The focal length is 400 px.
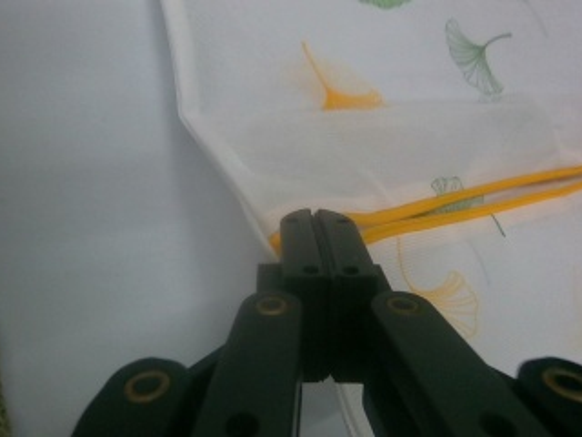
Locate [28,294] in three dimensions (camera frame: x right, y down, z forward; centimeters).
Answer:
(-9.4, 2.7, 13.7)

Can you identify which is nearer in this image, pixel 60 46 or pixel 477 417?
pixel 477 417

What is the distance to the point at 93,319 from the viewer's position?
14.4 cm

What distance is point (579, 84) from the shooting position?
11.25 inches

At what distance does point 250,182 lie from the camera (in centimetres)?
17.6

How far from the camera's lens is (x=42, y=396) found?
0.132 meters

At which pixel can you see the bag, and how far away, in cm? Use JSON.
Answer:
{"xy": [399, 110], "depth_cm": 21.8}

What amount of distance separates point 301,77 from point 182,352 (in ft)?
0.462

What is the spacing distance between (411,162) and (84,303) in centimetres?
16.8

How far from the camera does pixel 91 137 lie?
6.20 inches

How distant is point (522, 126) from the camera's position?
0.250m

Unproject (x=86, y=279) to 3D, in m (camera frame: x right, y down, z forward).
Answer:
(-0.077, 0.023, 0.145)

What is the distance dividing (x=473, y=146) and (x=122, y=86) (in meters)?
0.190

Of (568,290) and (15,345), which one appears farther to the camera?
(568,290)

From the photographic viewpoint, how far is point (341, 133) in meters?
0.199

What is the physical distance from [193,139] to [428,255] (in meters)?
0.127

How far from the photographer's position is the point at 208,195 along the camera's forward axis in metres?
0.170

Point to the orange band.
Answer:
(491, 195)

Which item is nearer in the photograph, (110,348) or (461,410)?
(461,410)
